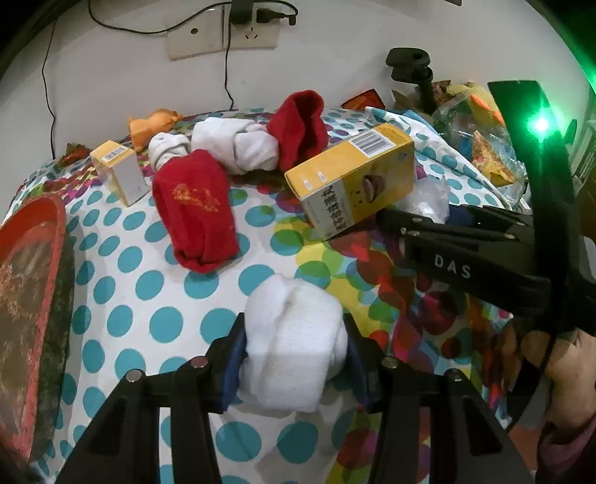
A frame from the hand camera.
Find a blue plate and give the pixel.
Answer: Can't see any blue plate
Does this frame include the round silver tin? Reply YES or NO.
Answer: NO
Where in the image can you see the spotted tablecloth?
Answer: (123, 268)
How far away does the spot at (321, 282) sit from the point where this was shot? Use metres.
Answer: 0.143
